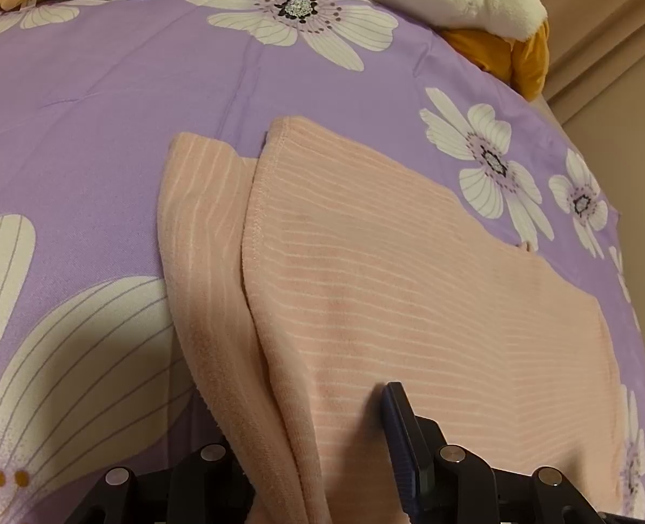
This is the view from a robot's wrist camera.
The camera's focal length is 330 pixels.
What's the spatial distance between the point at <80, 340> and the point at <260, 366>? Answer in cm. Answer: Just about 6.3 cm.
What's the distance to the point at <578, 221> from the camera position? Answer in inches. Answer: Somewhere near 19.1 in.
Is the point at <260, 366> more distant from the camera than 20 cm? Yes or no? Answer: no
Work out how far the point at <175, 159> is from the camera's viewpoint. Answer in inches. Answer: Somewhere near 5.5 in.
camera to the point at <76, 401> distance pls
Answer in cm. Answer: That's 7.6 cm.
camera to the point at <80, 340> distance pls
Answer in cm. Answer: Maybe 8.6 cm.
